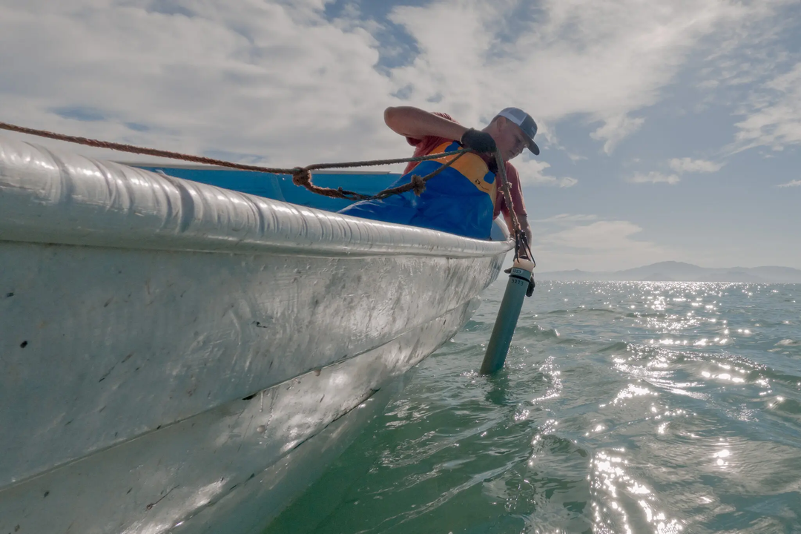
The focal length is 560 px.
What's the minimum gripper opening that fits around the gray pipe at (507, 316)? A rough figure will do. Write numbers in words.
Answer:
Ten centimetres
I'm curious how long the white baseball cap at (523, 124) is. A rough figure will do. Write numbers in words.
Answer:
Twenty-seven centimetres
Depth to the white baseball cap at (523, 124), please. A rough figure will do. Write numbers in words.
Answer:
Two hundred seventy-one centimetres
